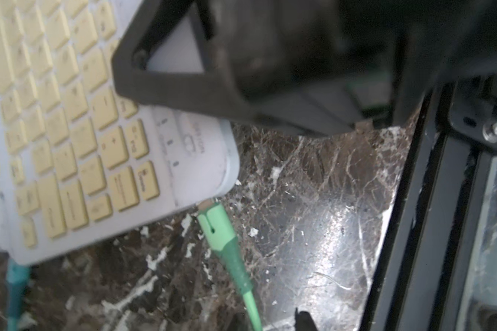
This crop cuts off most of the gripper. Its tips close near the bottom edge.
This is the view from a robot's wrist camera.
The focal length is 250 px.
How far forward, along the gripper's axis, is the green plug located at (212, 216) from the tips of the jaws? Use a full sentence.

Moving straight along its axis, the tool tip reaches the level of the green plug located at (212, 216) after 1.4 cm.

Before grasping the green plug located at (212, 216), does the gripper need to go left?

yes

